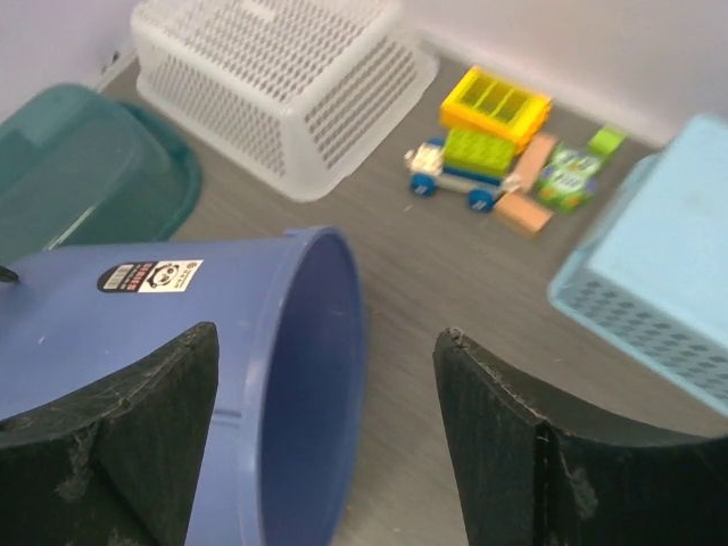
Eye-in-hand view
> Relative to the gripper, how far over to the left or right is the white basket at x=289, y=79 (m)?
Left: 0.043 m
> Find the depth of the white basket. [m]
0.502 m
